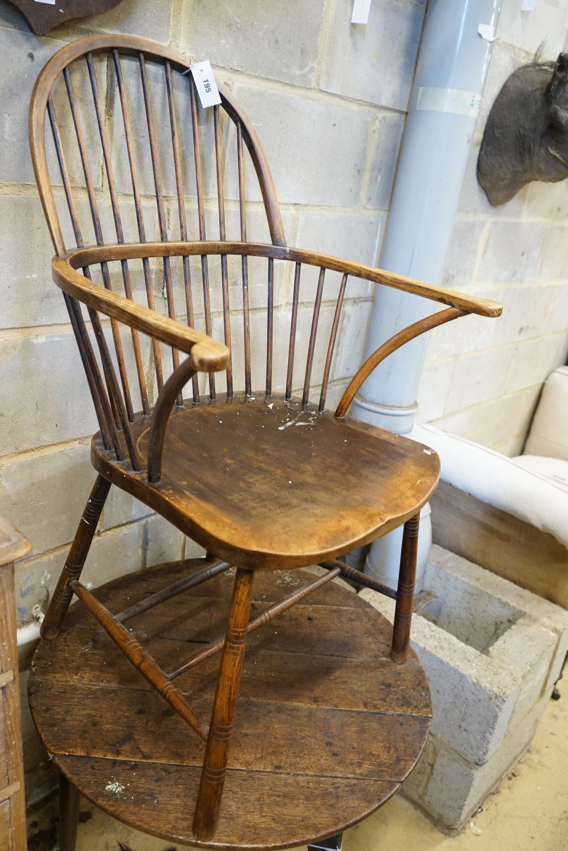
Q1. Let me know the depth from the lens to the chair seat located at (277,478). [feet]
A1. 4.3

